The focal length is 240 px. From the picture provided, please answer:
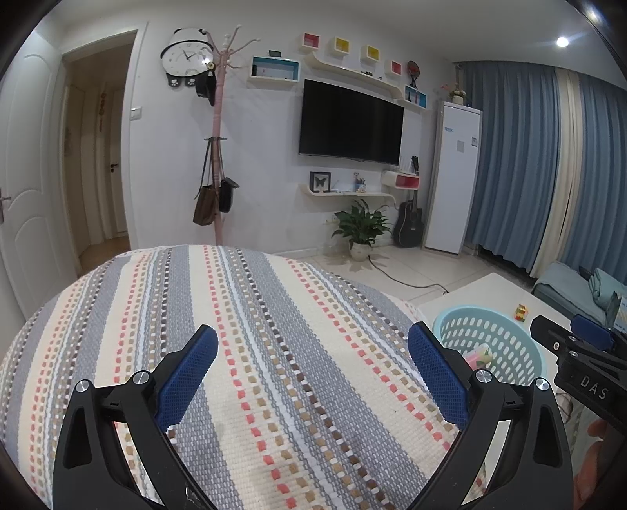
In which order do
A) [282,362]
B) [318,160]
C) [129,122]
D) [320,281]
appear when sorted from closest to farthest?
[282,362], [320,281], [129,122], [318,160]

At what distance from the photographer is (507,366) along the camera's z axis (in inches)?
14.64

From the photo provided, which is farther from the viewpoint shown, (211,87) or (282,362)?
(211,87)

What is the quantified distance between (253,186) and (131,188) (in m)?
0.941

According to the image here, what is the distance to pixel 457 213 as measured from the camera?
88.06 inches

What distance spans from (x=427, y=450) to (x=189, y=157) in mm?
1820

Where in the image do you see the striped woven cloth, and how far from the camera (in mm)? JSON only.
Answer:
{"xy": [251, 337], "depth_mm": 235}

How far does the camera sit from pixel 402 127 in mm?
1997

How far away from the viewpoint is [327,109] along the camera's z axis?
5.355 feet

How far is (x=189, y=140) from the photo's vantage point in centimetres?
136.5

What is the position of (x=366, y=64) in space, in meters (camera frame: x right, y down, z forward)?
(0.480, -1.785, 1.624)

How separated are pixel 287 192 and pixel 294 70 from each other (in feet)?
3.299

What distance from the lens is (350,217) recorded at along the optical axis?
2.007m

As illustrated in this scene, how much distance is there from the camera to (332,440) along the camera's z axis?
144mm

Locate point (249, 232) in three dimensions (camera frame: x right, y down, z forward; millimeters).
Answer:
(-504, -215, 1854)

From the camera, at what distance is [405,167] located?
2.279m

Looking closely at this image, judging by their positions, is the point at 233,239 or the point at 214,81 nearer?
the point at 214,81

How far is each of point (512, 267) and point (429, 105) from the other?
209.6 cm
